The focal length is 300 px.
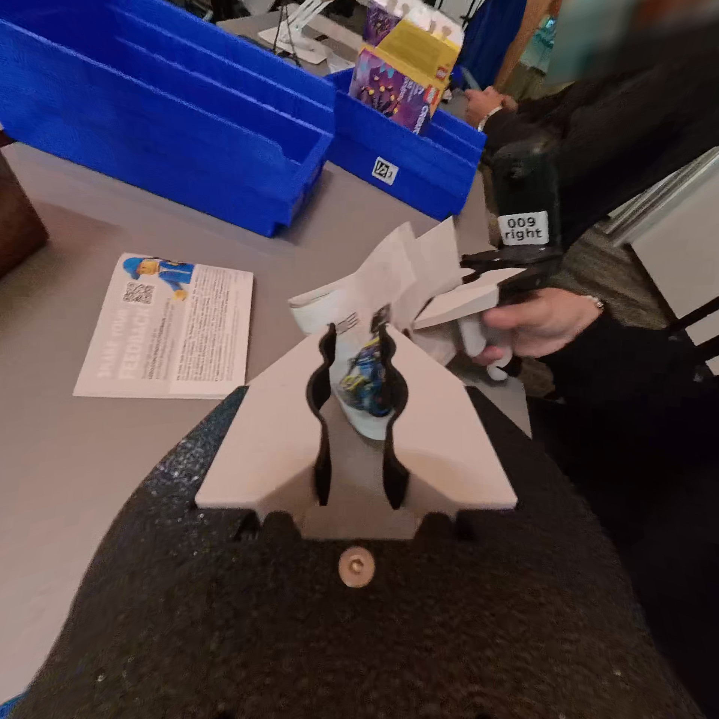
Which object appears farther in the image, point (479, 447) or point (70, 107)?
point (70, 107)

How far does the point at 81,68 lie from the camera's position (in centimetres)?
23.3

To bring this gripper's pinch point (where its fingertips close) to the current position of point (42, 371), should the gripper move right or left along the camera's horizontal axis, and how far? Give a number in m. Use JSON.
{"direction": "left", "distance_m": 0.209}

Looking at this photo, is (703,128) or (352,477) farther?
(703,128)

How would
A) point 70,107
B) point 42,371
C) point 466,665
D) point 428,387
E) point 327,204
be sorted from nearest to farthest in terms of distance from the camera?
point 466,665
point 428,387
point 42,371
point 70,107
point 327,204

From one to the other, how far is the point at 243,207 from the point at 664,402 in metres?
0.437

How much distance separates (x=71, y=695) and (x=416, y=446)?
0.067 metres

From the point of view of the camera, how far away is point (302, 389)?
94mm

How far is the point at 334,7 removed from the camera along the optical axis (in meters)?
3.094

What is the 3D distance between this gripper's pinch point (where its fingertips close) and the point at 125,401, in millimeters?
173

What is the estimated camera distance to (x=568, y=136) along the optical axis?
0.695 meters

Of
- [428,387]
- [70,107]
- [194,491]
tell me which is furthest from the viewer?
[70,107]

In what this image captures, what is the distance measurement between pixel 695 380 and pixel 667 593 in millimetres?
176

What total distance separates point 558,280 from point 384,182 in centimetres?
220.8

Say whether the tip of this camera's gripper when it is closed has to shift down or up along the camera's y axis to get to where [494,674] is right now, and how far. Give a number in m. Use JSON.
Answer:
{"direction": "down", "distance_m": 0.056}

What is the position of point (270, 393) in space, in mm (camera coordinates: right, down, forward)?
(-27, 10, 93)

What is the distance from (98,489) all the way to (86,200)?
274 millimetres

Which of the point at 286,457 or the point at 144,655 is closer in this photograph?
the point at 144,655

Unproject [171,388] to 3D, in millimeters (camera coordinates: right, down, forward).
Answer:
(-135, 21, 217)

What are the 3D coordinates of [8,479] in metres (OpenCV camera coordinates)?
(-0.193, 0.066, 0.166)

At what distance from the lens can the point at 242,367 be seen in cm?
24.0

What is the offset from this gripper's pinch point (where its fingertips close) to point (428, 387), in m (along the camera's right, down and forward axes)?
(0.022, 0.023, -0.057)

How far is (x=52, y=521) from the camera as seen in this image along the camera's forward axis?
6.39 inches

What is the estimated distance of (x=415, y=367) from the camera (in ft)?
0.344

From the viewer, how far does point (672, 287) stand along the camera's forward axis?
2.402 m

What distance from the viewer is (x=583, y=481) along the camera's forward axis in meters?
0.301

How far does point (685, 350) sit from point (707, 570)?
0.179 meters
